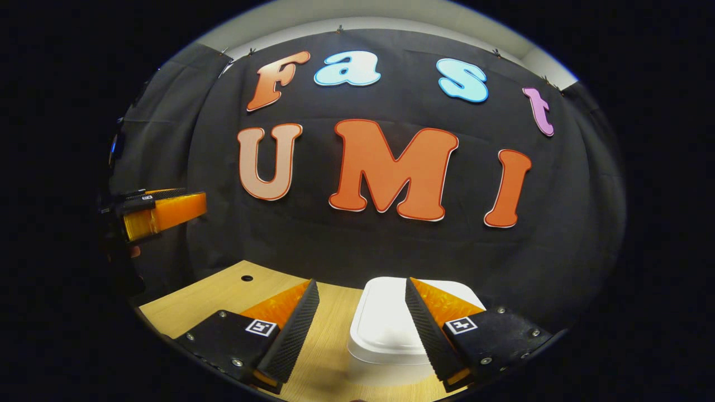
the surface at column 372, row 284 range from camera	295 millimeters
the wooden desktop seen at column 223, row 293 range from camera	427 millimeters
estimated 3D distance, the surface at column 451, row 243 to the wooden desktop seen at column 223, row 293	825 millimeters
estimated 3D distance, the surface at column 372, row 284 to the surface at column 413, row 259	303 millimeters
